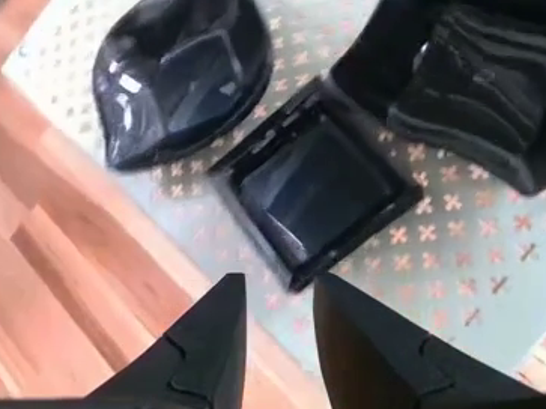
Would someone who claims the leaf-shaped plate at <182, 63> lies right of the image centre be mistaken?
Yes
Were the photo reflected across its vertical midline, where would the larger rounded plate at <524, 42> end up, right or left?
Left
